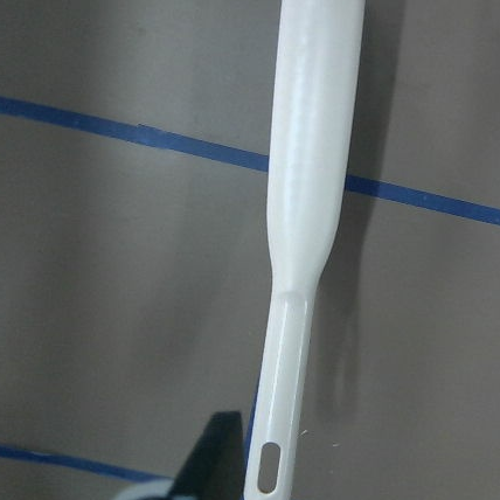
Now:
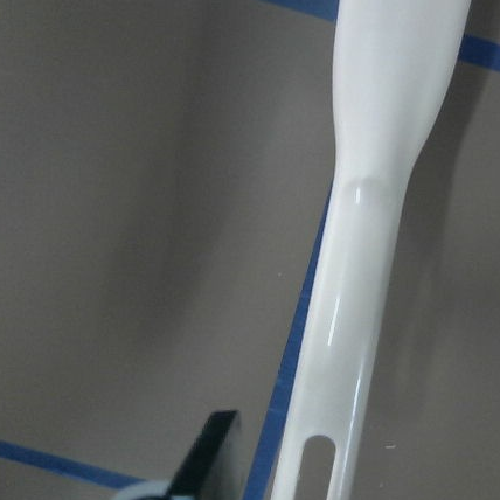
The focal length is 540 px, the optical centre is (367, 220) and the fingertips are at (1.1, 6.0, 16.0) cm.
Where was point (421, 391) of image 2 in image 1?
[353, 405]
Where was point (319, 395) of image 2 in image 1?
[268, 419]
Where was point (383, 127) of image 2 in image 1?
[298, 260]
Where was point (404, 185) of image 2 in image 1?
[314, 290]
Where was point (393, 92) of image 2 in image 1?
[302, 239]
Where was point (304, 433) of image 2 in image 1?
[261, 441]
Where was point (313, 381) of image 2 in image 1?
[265, 411]
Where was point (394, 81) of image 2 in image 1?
[302, 232]
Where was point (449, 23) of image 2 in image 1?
[333, 192]
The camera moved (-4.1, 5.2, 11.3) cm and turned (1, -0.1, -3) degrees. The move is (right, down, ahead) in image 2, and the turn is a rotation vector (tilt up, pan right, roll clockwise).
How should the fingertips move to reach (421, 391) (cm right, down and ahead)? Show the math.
Match in image 1: (353, 405)
Lens distortion: small
Without the rotation = (353, 405) rotated by (-1, 0.1, 3) degrees = (344, 415)
Shift in x = 344 − 421 = -77 px
Pixels from centre = 344 − 367 = -23 px
Depth = (focal length × move right − pixels from centre × move ahead) / shift = (540 × (-4.1) − (-23) × 11.3) / (-77) = (-2214 − (-259.9)) / (-77) = -1954.1 / (-77) = 25.4 cm
Right of the camera = (x − centre x) × depth / focal length = (421 − 367) × 25.4 / 540 = 2.5 cm
Down from the camera = (y − centre y) × depth / focal length = (391 − 220) × 25.4 / 540 = 8.0 cm
Offset = (right, down, depth) − fingertips = (2.5, 8.0, 25.4) − (1.1, 6.0, 16.0) = (1.4, 2.0, 9.4) cm
Would closing now pinch that exact spot? no
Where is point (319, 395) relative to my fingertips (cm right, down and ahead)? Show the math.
Match in image 1: (268, 419)
Lens distortion: small
Without the rotation = (268, 419) rotated by (-1, 0.1, 3) degrees = (258, 424)
Shift in x = 258 − 319 = -61 px
Pixels from centre = 258 − 367 = -109 px
Depth = (focal length × move right − pixels from centre × move ahead) / shift = (540 × (-4.1) − (-109) × 11.3) / (-61) = (-2214 − (-1231.7)) / (-61) = -982.3 / (-61) = 16.1 cm
Right of the camera = (x − centre x) × depth / focal length = (319 − 367) × 16.1 / 540 = -1.4 cm
Down from the camera = (y − centre y) × depth / focal length = (395 − 220) × 16.1 / 540 = 5.2 cm
Offset = (right, down, depth) − fingertips = (-1.4, 5.2, 16.1) − (1.1, 6.0, 16.0) = (-2.5, -0.8, 0.1) cm
Would closing now pinch that exact spot? maybe
